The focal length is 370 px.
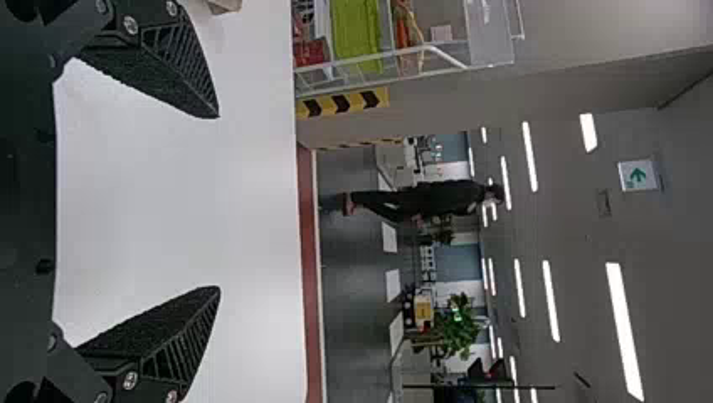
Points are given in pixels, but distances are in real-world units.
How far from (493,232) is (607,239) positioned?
691.9 centimetres

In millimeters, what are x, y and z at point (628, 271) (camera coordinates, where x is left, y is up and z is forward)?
(-2444, -656, 3323)

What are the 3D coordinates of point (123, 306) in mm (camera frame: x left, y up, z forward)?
(185, -83, 281)

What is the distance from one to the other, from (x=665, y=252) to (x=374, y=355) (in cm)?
356.8

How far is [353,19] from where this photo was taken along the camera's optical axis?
5.339 feet

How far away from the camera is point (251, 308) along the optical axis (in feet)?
1.495

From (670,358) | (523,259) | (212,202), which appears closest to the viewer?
(212,202)

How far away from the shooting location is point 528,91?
228.1 centimetres

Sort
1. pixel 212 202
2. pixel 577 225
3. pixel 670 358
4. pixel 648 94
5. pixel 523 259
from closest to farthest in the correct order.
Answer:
pixel 212 202
pixel 648 94
pixel 670 358
pixel 577 225
pixel 523 259

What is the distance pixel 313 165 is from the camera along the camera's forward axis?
10.659 ft

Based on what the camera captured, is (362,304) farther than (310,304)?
Yes

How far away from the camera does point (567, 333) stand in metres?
5.185

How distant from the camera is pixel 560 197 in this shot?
16.320 feet

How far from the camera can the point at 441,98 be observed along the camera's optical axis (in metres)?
2.304

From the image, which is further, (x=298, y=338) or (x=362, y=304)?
(x=362, y=304)

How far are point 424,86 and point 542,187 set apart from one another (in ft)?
14.252

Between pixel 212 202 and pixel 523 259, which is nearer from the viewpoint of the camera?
pixel 212 202

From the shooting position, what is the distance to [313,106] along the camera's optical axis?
2.380m

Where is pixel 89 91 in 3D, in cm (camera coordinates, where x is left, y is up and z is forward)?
(20.6, 8.2, 27.4)

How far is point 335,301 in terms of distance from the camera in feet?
11.523

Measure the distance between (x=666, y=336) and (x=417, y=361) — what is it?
6576 millimetres

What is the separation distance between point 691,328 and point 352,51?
9.748 feet

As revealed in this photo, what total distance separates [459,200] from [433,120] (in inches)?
76.26
